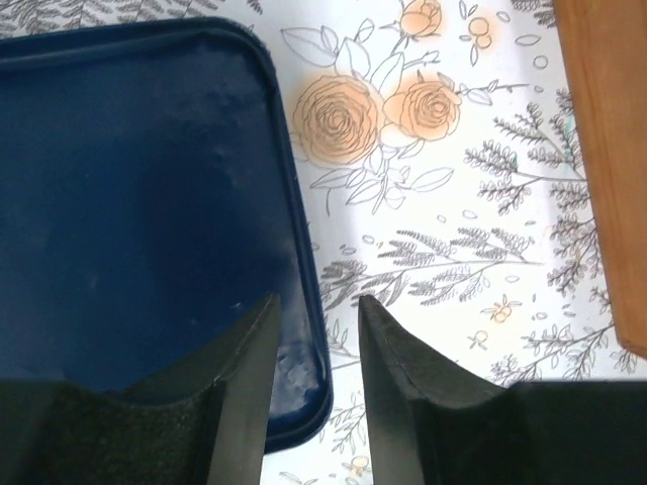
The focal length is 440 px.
straight-line distance point (260, 188) to point (135, 188) (cm): 5.4
3D dist point (315, 51) to point (182, 128) (cm): 6.7
point (135, 188) z distance from camera (cm): 18.8
viewer distance to point (182, 128) (cm): 18.7
